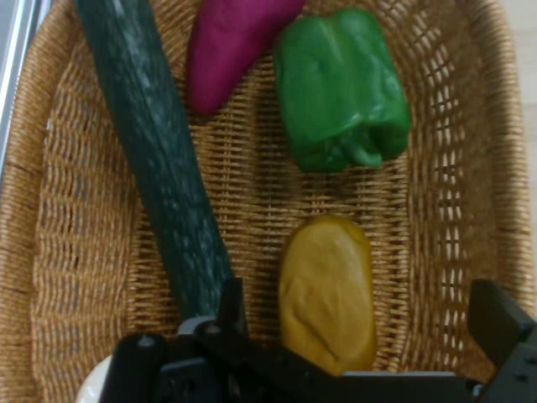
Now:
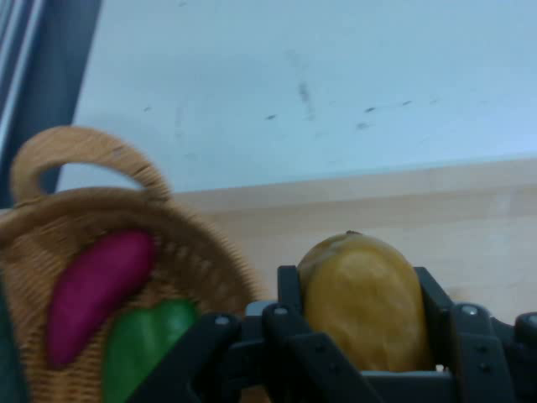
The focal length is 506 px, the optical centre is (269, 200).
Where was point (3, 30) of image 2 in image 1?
out of view
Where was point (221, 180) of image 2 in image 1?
out of view
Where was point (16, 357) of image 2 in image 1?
[170, 77]
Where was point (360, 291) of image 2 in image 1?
out of view
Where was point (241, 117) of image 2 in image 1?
out of view
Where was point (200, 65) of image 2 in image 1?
out of view
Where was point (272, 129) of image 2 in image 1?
out of view
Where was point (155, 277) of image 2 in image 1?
[310, 10]
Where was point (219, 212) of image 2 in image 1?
out of view
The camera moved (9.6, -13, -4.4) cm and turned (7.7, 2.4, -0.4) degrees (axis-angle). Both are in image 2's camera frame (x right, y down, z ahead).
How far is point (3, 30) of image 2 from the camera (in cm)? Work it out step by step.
Same point in image 1: out of view, so can't triangulate
Estimated depth: about 48.4 cm
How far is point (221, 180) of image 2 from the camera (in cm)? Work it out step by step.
Same point in image 1: out of view, so can't triangulate
Estimated depth: about 41.9 cm
